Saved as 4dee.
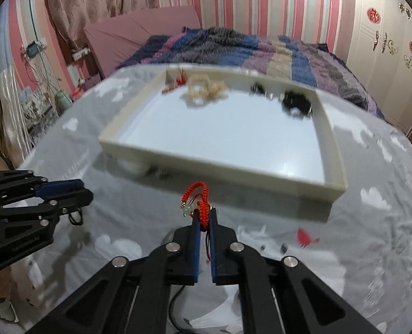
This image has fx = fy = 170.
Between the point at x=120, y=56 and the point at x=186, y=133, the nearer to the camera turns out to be the point at x=186, y=133.
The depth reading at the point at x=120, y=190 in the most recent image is 7.9 inches.
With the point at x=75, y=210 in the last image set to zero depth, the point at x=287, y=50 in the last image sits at 42.7 inches.
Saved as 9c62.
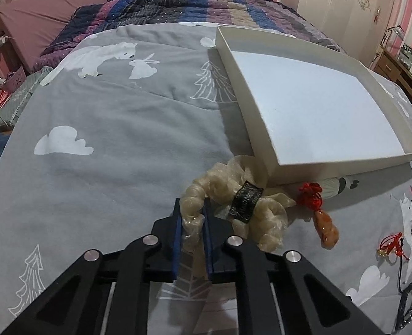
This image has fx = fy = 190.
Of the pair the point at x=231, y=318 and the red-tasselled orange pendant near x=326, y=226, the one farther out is the red-tasselled orange pendant near x=326, y=226.
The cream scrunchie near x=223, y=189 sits 4.3 inches from the camera.
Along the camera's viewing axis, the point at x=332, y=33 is 62.6 inches out.
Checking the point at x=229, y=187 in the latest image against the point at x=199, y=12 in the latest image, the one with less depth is the point at x=229, y=187 in the latest image.
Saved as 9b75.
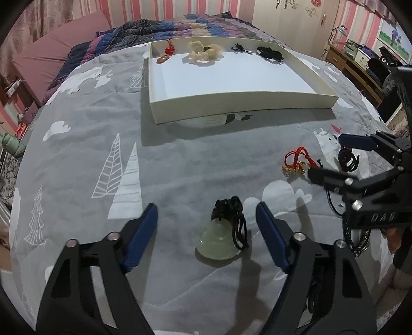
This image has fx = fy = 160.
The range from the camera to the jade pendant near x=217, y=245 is 4.4 inches.
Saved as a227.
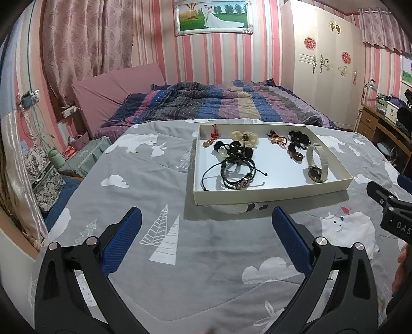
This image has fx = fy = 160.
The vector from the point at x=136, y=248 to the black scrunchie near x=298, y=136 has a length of 18.6 inches.
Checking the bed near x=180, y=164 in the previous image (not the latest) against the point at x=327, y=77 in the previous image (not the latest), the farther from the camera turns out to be the point at x=327, y=77 in the previous image (not the latest).
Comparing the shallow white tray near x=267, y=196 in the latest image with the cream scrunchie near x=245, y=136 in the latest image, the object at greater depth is the cream scrunchie.
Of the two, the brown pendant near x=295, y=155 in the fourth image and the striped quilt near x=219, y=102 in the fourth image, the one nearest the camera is the brown pendant.
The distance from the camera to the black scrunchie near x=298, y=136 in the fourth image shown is 15.7 inches.
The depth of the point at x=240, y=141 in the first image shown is 9.5 inches.
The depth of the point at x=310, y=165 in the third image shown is 6.3 inches.
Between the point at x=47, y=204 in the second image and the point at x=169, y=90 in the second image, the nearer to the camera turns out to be the point at x=47, y=204 in the second image.
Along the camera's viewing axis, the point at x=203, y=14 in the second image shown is 36.6 inches out.
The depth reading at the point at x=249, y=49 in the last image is 86.1 inches.
